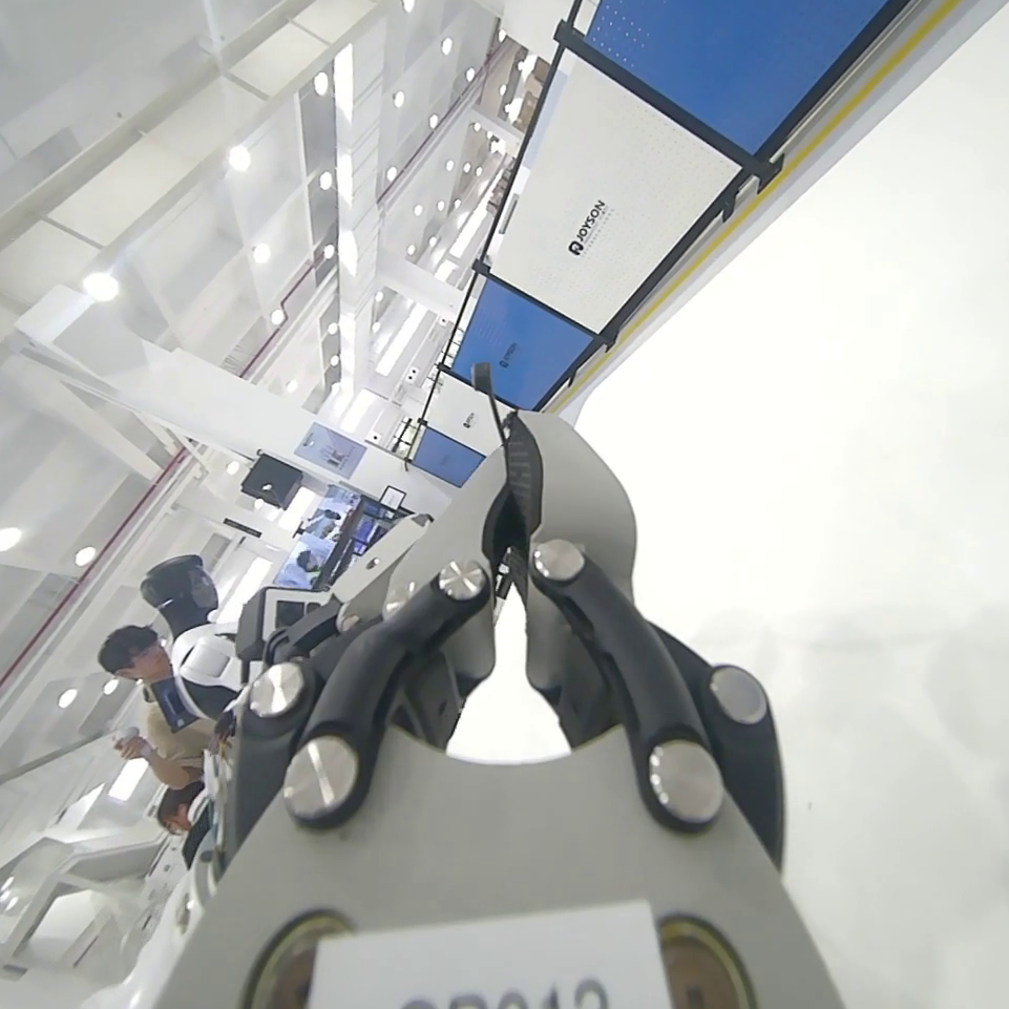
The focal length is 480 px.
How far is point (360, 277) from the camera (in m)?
6.144
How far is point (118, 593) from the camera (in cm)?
513.0
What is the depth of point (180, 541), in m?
5.601
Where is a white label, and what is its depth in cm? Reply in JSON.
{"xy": [566, 970], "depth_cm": 4.5}
